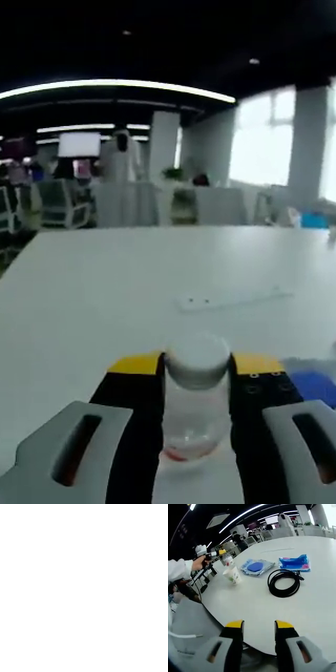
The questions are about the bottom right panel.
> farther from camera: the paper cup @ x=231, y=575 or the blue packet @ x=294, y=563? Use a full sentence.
In this photo, of the paper cup @ x=231, y=575 and the blue packet @ x=294, y=563, the more distant one is the paper cup.
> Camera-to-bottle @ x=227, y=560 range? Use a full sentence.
By my estimate, the bottle @ x=227, y=560 is 43.0 cm from the camera.
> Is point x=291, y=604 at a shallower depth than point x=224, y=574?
Yes.
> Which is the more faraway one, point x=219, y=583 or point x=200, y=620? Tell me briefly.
For point x=219, y=583 versus point x=200, y=620, the deeper object is point x=219, y=583.
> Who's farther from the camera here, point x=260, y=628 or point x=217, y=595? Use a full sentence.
As for point x=260, y=628 and point x=217, y=595, the farther away is point x=217, y=595.
